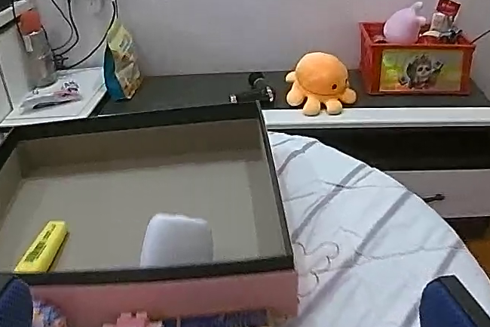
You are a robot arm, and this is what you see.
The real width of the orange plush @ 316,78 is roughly 15.2 centimeters.
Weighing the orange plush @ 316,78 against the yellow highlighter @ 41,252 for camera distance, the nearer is the yellow highlighter.
